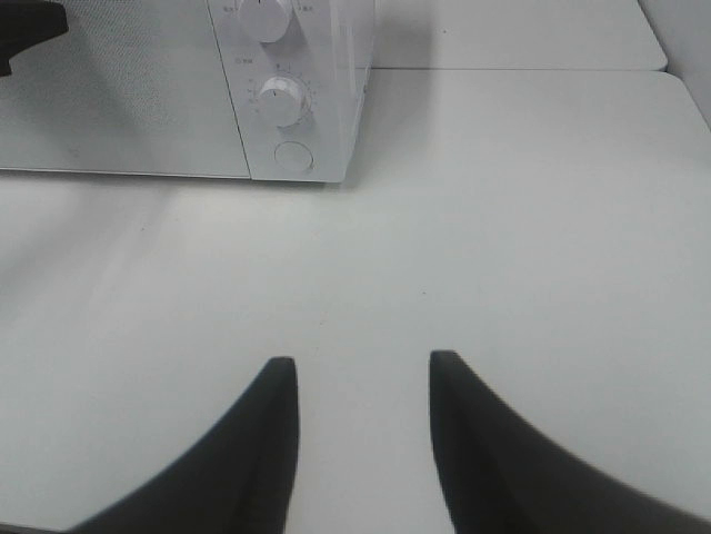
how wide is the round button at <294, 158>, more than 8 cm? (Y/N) N.
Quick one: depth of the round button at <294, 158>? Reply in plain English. Seen from the camera, the round button at <294, 158> lies at a depth of 51.0 cm.
